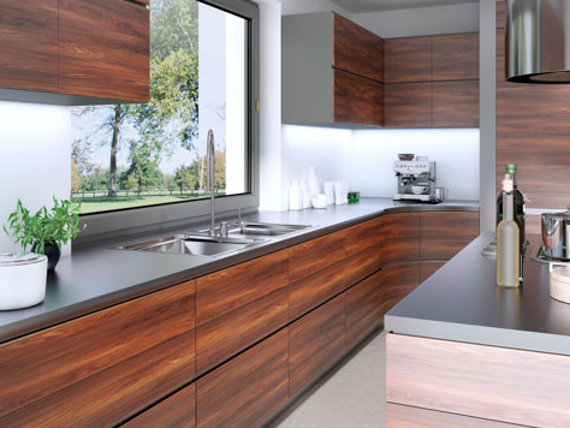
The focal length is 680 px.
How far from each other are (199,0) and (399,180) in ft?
8.27

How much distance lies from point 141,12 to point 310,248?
1.51 metres

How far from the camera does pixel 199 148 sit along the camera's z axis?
156 inches

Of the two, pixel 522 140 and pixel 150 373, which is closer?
pixel 150 373

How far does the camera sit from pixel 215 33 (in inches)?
166

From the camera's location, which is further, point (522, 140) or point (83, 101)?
point (522, 140)

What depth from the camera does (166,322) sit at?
222cm

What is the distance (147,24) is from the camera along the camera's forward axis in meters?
2.58

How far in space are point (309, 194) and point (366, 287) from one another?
0.85 m

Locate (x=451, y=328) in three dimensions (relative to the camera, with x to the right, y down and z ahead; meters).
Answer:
(0.39, 0.27, 1.63)

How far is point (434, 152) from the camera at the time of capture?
19.5 ft

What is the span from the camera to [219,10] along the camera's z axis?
420 cm

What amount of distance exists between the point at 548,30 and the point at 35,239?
5.86 feet

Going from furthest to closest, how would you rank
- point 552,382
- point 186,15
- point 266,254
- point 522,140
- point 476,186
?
point 476,186 → point 522,140 → point 186,15 → point 266,254 → point 552,382

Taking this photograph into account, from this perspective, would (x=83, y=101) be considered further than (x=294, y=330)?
No

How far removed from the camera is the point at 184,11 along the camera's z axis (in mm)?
3818

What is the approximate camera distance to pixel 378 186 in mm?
6152

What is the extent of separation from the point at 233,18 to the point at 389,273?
210cm

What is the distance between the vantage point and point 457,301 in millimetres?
1871

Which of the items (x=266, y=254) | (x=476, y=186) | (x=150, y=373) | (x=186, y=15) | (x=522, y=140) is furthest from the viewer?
(x=476, y=186)

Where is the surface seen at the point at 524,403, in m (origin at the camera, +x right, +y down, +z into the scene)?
(0.55, 0.44, 1.58)

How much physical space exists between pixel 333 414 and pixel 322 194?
2183 mm

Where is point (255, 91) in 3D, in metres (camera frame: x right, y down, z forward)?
(-0.20, -0.82, 4.58)
